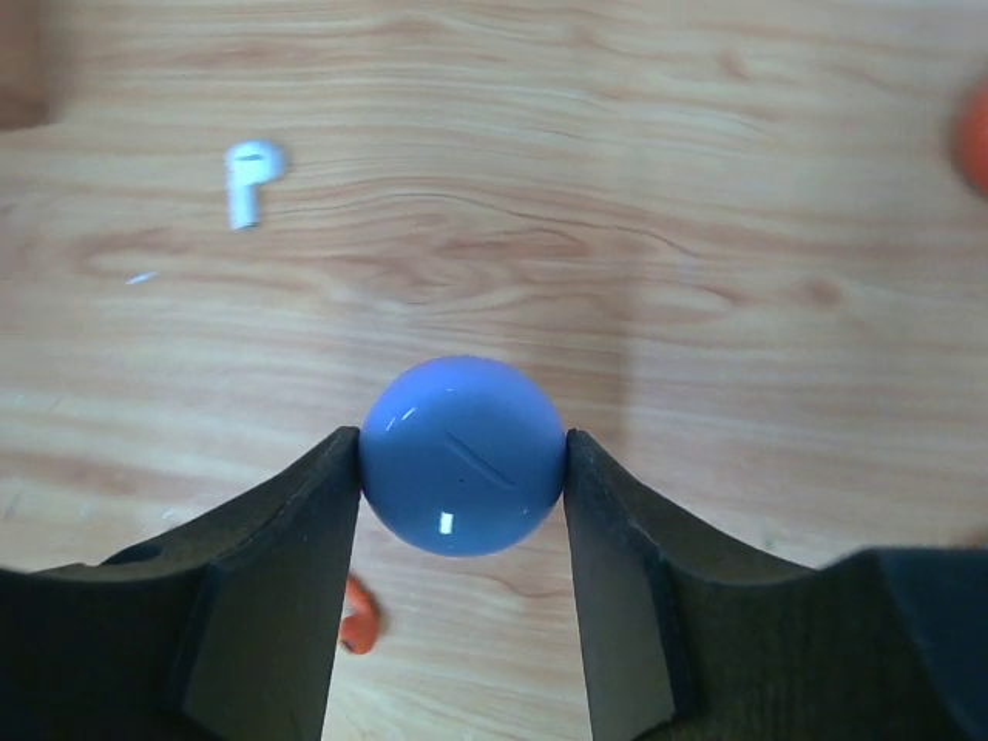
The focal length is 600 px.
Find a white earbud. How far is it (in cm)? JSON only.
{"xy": [247, 178], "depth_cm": 22.7}
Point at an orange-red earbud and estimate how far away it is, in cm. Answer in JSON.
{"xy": [358, 625], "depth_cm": 22.8}
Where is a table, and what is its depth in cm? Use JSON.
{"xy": [695, 232], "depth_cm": 20.8}
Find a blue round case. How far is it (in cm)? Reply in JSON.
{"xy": [459, 488], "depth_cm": 13.2}
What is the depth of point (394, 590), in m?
0.234
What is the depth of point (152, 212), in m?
0.243
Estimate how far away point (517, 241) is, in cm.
21.9
